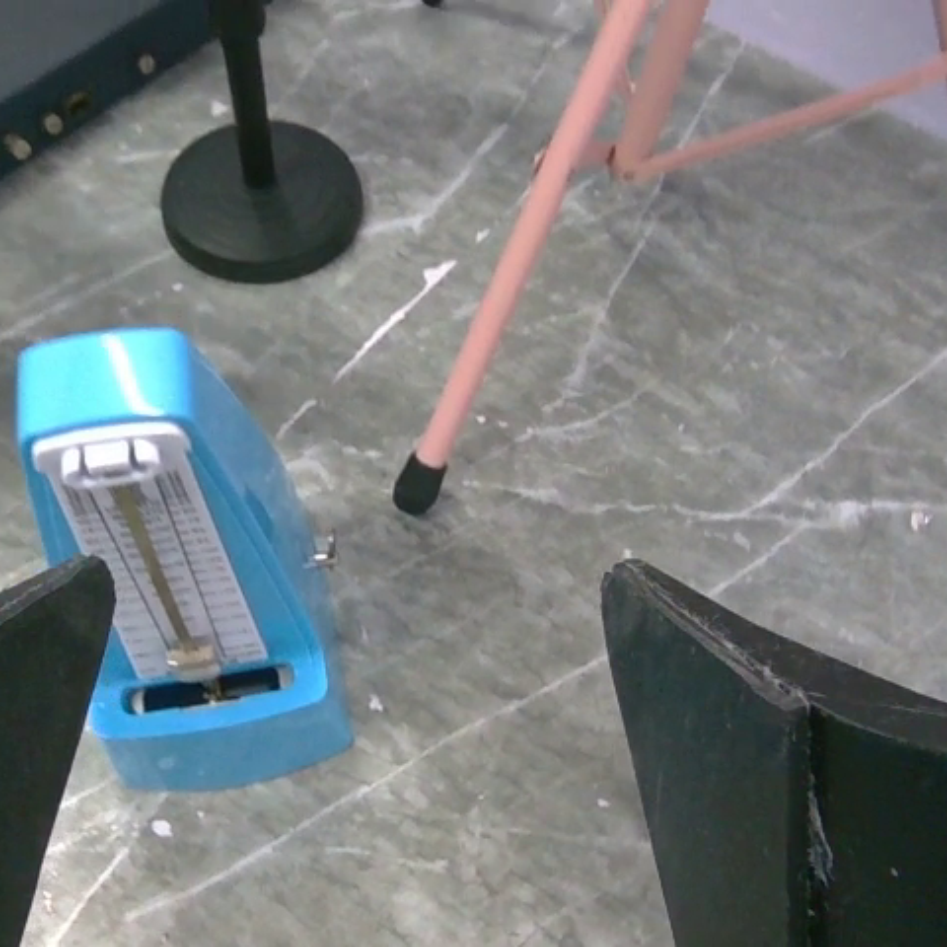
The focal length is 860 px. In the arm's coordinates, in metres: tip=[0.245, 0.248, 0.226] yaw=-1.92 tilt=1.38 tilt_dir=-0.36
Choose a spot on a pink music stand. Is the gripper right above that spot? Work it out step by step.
Pink music stand: pixel (573, 152)
Going straight down, the gripper lands at: (372, 783)
Gap right in the image ≈ 0.073 m
Gap up in the image ≈ 0.196 m
Image right, in the arm's axes = (cos(yaw), sin(yaw)) = (cos(-1.92), sin(-1.92)) = (-0.342, -0.940)
Image up, in the arm's axes = (-sin(yaw), cos(yaw)) = (0.940, -0.342)
Move = gap right × image right + gap up × image up = 0.073 × (-0.342, -0.940) + 0.196 × (0.940, -0.342) = (0.159, -0.136) m
Goal = tip + move = (0.245, 0.248) + (0.159, -0.136) = (0.404, 0.112) m
Length of the move = √(0.159² + (-0.136)²) = 0.209 m
Lined up (within 0.02 m)? 0.209 ≥ 0.02, so no
